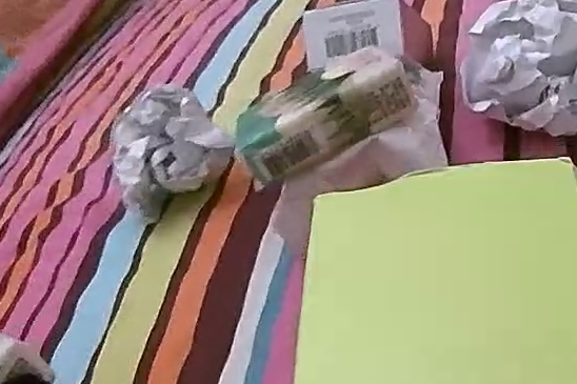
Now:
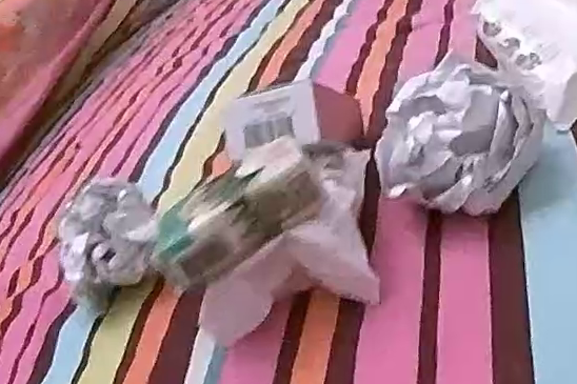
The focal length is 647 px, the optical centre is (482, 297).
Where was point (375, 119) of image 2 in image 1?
[442, 45]
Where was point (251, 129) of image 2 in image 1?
[332, 40]
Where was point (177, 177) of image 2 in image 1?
[232, 93]
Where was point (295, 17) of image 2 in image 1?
out of view
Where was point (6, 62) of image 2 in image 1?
out of view
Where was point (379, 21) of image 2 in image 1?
out of view
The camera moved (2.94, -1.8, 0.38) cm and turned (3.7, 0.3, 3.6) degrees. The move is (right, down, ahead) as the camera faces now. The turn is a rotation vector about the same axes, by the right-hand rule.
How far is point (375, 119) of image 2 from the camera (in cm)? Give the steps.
Same point in image 1: (442, 45)
Lens distortion: too large to triangulate
Estimated depth ≈ 37.7 cm
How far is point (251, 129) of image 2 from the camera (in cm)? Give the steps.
Same point in image 1: (332, 40)
Lens distortion: too large to triangulate
Estimated depth ≈ 27.6 cm
